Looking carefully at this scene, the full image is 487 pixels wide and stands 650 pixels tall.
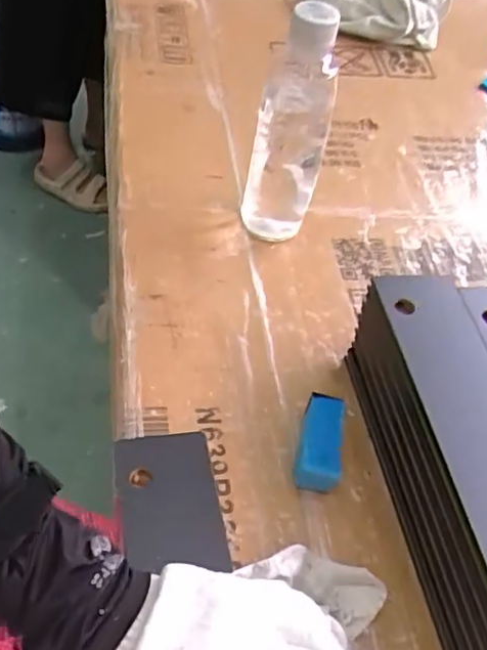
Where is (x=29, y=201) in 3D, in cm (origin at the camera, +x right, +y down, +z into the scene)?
(-56.5, -32.6, 162.7)

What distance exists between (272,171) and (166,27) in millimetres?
372

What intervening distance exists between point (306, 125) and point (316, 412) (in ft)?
0.715

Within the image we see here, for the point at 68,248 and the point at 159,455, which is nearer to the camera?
the point at 159,455

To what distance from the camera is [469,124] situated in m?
0.700

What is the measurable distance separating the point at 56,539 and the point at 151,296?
245mm

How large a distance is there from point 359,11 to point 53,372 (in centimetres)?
100.8

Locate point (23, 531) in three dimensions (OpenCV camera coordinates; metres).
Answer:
(-0.103, 0.096, 0.278)

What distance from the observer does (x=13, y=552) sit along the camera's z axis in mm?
269

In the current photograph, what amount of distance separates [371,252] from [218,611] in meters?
0.356

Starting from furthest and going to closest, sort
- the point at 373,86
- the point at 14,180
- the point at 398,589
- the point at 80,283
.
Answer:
1. the point at 14,180
2. the point at 80,283
3. the point at 373,86
4. the point at 398,589

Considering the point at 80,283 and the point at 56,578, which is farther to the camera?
the point at 80,283

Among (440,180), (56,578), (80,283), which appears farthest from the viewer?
(80,283)

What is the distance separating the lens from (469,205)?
617 millimetres

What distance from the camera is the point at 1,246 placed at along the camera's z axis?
152.9cm

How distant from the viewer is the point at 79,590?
0.953 ft

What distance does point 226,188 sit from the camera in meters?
0.581

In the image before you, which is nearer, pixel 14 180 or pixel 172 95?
pixel 172 95

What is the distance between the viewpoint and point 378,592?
362 mm

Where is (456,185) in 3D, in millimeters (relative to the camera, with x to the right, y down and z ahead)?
(208, -135, 627)

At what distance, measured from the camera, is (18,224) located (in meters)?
1.578

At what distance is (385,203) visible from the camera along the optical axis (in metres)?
0.595

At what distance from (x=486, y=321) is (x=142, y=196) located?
1.014ft
